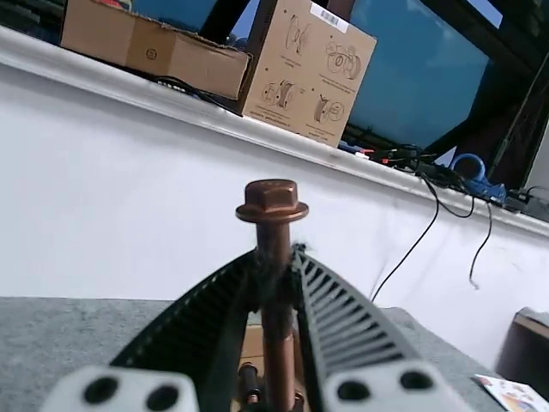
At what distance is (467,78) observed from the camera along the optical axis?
39.62 inches

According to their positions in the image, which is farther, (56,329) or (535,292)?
(535,292)

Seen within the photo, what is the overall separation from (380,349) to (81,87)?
0.397 m

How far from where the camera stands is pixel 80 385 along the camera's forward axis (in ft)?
0.238

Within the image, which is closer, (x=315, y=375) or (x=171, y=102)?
(x=315, y=375)

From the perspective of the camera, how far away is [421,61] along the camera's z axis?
0.928 meters

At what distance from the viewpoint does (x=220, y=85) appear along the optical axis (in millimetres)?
426

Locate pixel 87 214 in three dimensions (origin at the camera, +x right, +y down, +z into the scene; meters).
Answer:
(-0.214, 0.008, 0.444)

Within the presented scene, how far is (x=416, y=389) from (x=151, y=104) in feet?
1.345

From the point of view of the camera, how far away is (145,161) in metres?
0.459

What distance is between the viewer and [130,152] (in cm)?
44.7

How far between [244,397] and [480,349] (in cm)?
85.3

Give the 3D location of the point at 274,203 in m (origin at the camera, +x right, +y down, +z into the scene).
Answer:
(0.000, -0.001, 0.116)

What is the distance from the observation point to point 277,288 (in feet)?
0.380

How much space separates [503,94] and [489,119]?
6.9 centimetres

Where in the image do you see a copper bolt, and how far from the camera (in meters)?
(273, 206), 0.117 meters

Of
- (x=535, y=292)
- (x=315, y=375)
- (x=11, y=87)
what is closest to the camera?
(x=315, y=375)

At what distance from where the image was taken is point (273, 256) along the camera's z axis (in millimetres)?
117
